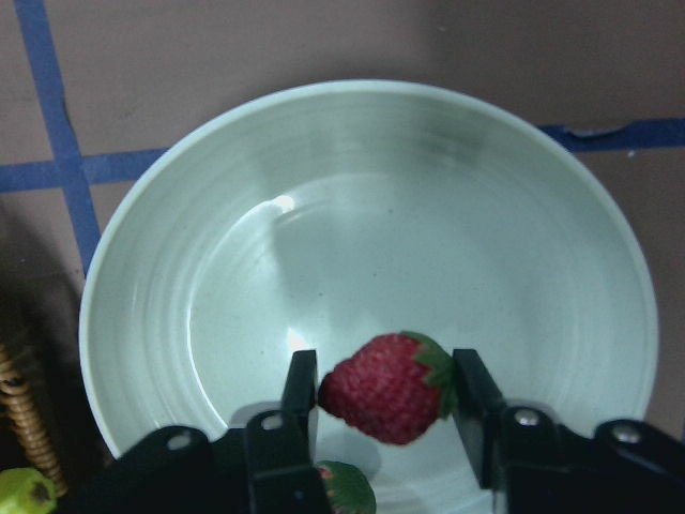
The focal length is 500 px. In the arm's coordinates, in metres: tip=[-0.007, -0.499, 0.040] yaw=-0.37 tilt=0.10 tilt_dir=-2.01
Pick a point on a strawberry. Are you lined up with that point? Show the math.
Strawberry: pixel (393, 388)
Where the gripper would land: (387, 376)
Error right in the picture ≈ 0.001 m
Error up in the picture ≈ 0.010 m (measured in the arm's xy plane; from this camera angle, the point appears below the landing spot)
Picture right, in the arm's axes = (cos(yaw), sin(yaw)) = (cos(-0.37), sin(-0.37)) = (0.932, -0.362)
Picture up, in the arm's axes = (-sin(yaw), cos(yaw)) = (0.362, 0.932)
Move = error right · picture right + error up · picture up = 0.001 · (0.932, -0.362) + 0.010 · (0.362, 0.932) = (0.005, 0.009) m
New position = tip + move = (-0.007, -0.499) + (0.005, 0.009) = (-0.002, -0.490) m
Distance to move = √(0.005² + 0.009²) = 0.010 m
Lined up (within 0.02 m)? 0.010 < 0.02, so yes
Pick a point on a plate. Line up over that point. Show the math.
Plate: pixel (334, 214)
Where the gripper would land: (387, 376)
Error right in the picture ≈ -0.017 m
Error up in the picture ≈ 0.046 m
Picture right, in the arm's axes = (cos(yaw), sin(yaw)) = (cos(-0.37), sin(-0.37)) = (0.932, -0.362)
Picture up, in the arm's axes = (-sin(yaw), cos(yaw)) = (0.362, 0.932)
Move = error right · picture right + error up · picture up = -0.017 · (0.932, -0.362) + 0.046 · (0.362, 0.932) = (0.001, 0.049) m
New position = tip + move = (-0.007, -0.499) + (0.001, 0.049) = (-0.006, -0.450) m
Distance to move = √(0.001² + 0.049²) = 0.049 m
Lined up to begin with (within 0.02 m)? 0.049 ≥ 0.02, so no
